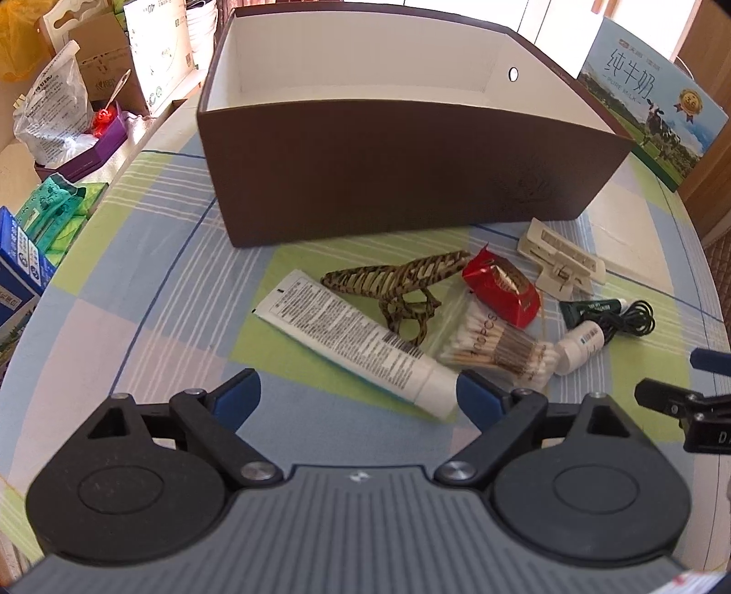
| pixel <457, 211> depth from viewpoint | 250 millimeters |
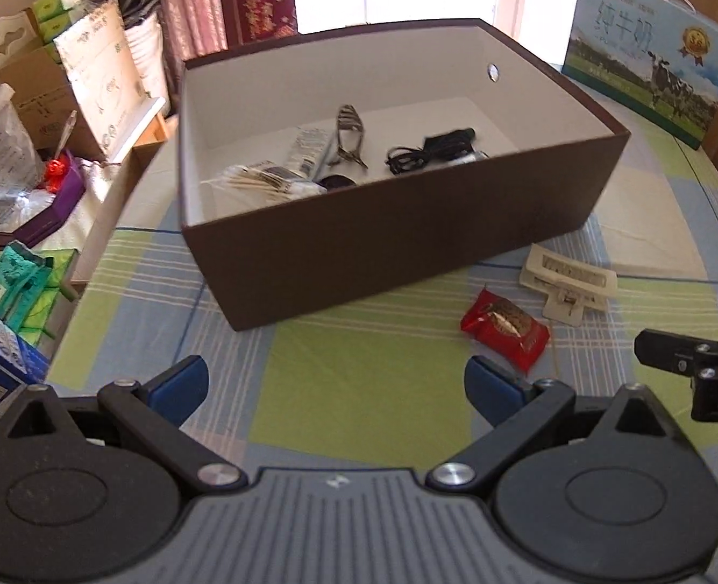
| pixel <611, 124> depth from viewpoint | 262 millimeters |
